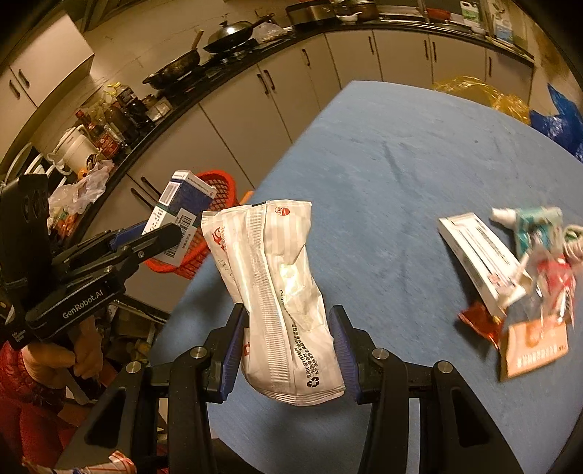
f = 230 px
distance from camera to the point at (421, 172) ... 249 millimetres
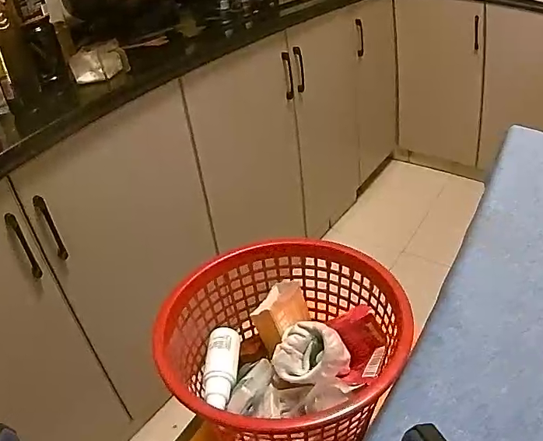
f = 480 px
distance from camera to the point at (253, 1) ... 1228 millimetres
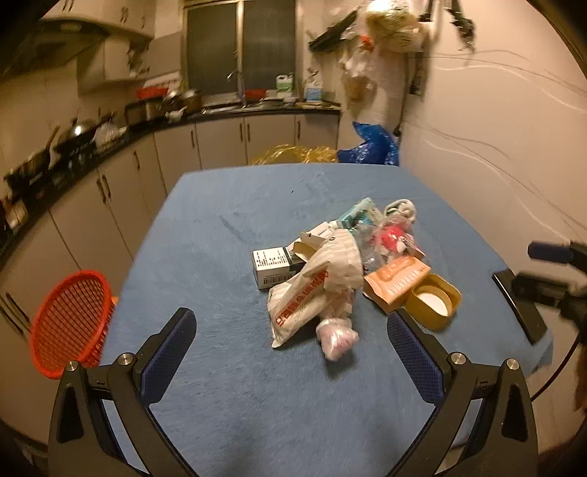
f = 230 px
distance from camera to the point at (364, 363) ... 209 millimetres
